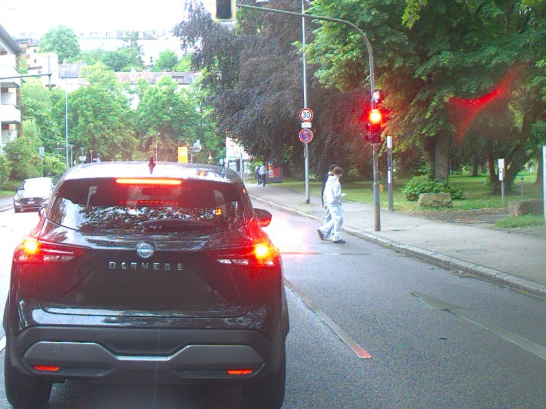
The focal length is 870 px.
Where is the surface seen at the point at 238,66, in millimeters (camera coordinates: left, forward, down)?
(2409, 60436, -9177)

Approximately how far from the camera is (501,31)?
39.0m

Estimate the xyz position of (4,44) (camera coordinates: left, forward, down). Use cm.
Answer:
(2068, 6523, -1174)

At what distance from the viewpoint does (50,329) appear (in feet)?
16.3

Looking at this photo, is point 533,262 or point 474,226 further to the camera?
point 474,226

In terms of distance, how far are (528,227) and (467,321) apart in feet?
38.9

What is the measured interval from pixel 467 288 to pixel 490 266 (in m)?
2.05

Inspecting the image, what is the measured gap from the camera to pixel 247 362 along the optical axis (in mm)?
5158

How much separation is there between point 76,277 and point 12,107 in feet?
203

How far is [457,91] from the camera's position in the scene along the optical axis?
33909 mm

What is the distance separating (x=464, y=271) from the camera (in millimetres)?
15172

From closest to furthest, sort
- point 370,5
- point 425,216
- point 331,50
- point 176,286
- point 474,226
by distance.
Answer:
point 176,286 → point 474,226 → point 425,216 → point 370,5 → point 331,50

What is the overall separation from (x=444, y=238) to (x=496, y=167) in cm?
1904

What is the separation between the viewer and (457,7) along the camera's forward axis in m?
33.2

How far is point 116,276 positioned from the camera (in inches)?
199

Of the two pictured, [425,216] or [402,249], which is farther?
[425,216]

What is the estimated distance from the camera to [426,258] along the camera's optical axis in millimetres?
17155

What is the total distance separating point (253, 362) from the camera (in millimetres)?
5143

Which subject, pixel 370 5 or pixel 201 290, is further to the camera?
pixel 370 5

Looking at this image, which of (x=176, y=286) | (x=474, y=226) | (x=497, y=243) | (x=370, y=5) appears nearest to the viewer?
(x=176, y=286)

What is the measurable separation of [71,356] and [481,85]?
98.7 feet

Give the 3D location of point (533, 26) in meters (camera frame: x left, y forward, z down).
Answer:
(-10.75, 37.17, -7.05)

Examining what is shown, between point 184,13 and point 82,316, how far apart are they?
6314 cm
